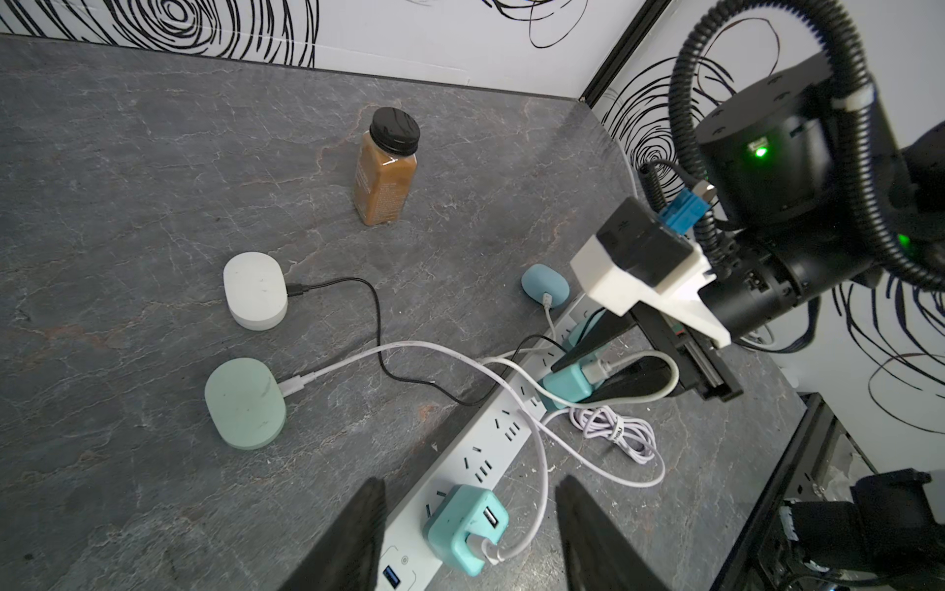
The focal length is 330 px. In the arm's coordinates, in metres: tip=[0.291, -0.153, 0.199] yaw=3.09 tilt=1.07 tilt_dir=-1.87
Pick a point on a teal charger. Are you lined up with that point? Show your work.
Teal charger: pixel (470, 511)
Going straight down, the gripper lands at: (362, 504)
Offset right in the image ~ 0.054 m
Offset up in the image ~ -0.004 m
Image right, in the arm's axes = (cos(yaw), sin(yaw)) = (cos(3.09), sin(3.09)) = (-0.999, 0.052)
Image up, in the arm's axes = (-sin(yaw), cos(yaw)) = (-0.052, -0.999)
Move = offset right * image right + offset up * image up = 0.054 * (-0.999, 0.052) + (-0.004) * (-0.052, -0.999) = (-0.054, 0.007) m
Target = tip + move = (0.291, -0.153) + (-0.054, 0.007) = (0.237, -0.146) m
Length of the move = sqrt((-0.054)**2 + 0.007**2) = 0.054 m
Lined up (within 0.02 m)? 0.054 >= 0.02, so no
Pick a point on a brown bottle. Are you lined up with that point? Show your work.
Brown bottle: pixel (385, 171)
Going straight down, the gripper lands at: (362, 504)
Offset right in the image ~ -0.032 m (as if seen from straight overhead; perspective puts the point's pixel right of the landing spot)
Offset up in the image ~ 0.242 m
Image right, in the arm's axes = (cos(yaw), sin(yaw)) = (cos(3.09), sin(3.09)) = (-0.999, 0.052)
Image up, in the arm's axes = (-sin(yaw), cos(yaw)) = (-0.052, -0.999)
Move = offset right * image right + offset up * image up = -0.032 * (-0.999, 0.052) + 0.242 * (-0.052, -0.999) = (0.019, -0.243) m
Target = tip + move = (0.291, -0.153) + (0.019, -0.243) = (0.310, -0.396) m
Length of the move = sqrt(0.019**2 + (-0.243)**2) = 0.244 m
Lined up (within 0.02 m)? 0.244 >= 0.02, so no
